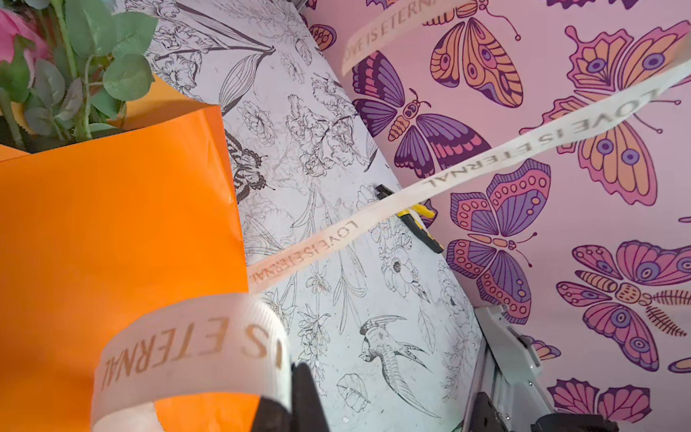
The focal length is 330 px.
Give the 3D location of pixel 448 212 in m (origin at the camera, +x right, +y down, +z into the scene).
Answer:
(0.200, -0.009, 0.721)

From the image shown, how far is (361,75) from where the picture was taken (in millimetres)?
710

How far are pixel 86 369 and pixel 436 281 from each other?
536mm

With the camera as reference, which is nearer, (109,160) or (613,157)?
(109,160)

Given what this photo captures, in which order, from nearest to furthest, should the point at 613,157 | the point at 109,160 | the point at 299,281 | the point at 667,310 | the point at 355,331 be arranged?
the point at 109,160 < the point at 299,281 < the point at 355,331 < the point at 613,157 < the point at 667,310

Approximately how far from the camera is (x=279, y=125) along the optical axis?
45.7 cm

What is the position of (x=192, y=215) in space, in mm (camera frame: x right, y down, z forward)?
(-127, 0, 261)

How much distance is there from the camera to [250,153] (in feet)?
1.278

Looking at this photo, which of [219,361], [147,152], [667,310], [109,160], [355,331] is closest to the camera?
[219,361]

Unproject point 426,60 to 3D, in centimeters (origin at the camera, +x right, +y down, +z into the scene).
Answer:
(14.7, -27.6, 65.0)

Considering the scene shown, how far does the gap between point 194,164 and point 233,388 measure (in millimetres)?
234

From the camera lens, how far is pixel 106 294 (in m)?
0.193

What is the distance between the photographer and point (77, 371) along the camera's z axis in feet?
0.565

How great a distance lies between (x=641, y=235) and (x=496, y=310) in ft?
0.767

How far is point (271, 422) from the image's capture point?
2.82 inches

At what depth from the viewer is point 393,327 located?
0.471 meters

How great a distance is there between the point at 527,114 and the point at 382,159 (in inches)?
9.66

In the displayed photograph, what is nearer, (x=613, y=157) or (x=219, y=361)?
(x=219, y=361)

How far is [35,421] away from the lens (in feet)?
0.500

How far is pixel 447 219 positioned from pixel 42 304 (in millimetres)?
672

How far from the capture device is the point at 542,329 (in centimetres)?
71.4

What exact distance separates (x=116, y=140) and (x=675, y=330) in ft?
2.667

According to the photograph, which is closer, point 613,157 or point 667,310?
point 613,157
